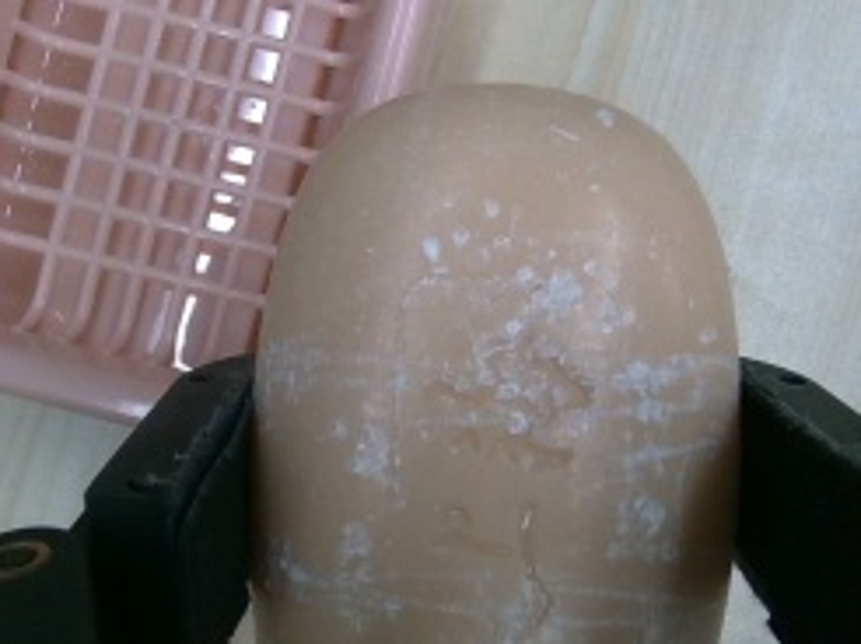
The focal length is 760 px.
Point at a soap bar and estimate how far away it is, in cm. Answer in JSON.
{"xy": [498, 355], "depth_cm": 7.4}
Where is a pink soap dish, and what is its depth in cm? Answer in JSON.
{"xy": [138, 78], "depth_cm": 14.9}
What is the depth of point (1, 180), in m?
0.14
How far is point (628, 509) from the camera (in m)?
0.08
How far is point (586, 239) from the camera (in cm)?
7.5
